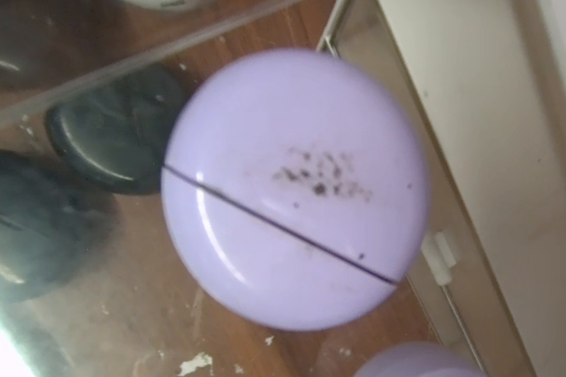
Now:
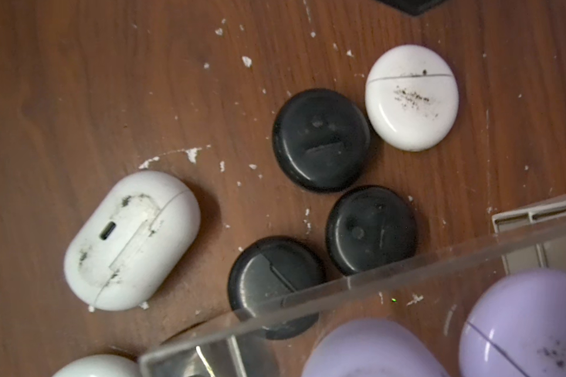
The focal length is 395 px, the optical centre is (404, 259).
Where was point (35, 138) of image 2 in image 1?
out of view
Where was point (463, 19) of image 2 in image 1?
out of view
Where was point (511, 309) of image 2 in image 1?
[219, 123]
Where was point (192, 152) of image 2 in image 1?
out of view
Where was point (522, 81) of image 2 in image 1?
out of view
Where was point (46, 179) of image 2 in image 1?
out of view
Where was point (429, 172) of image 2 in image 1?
[202, 25]
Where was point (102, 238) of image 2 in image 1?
out of view
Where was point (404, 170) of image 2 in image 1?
[162, 27]
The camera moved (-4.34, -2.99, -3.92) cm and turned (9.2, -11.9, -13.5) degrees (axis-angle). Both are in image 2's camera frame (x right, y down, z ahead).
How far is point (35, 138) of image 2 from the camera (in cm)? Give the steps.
In image 1: out of view, so can't triangulate
Estimated depth ≈ 19.7 cm
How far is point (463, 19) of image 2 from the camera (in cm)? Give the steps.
In image 1: out of view, so can't triangulate
Estimated depth ≈ 23.7 cm
